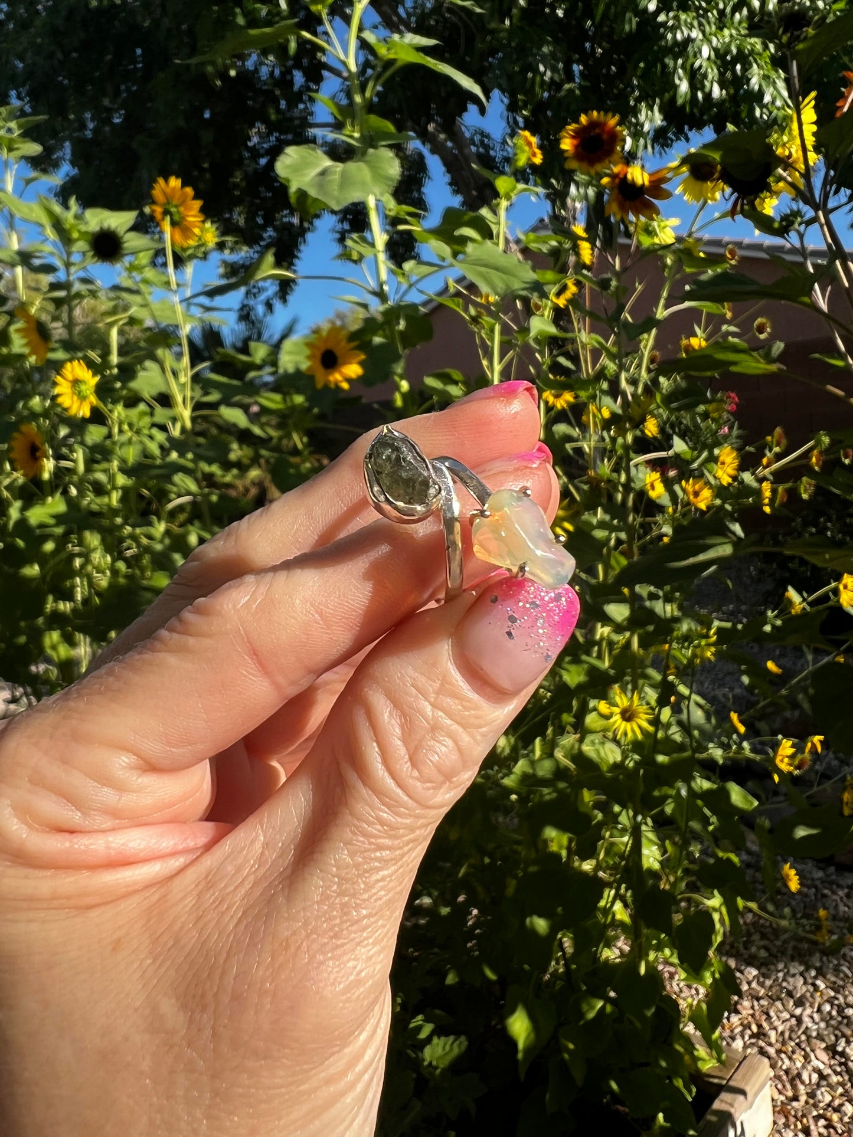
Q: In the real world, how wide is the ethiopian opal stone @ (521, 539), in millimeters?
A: Roughly 9 millimeters
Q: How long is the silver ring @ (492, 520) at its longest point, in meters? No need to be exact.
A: Roughly 0.03 meters
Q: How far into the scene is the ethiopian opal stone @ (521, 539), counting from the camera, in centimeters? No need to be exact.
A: Roughly 15 centimeters
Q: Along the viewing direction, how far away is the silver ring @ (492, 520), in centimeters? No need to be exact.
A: Roughly 16 centimeters
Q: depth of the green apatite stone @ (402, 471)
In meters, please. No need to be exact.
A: Roughly 0.16 meters
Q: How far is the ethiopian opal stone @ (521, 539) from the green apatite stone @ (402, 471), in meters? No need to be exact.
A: Roughly 0.02 meters
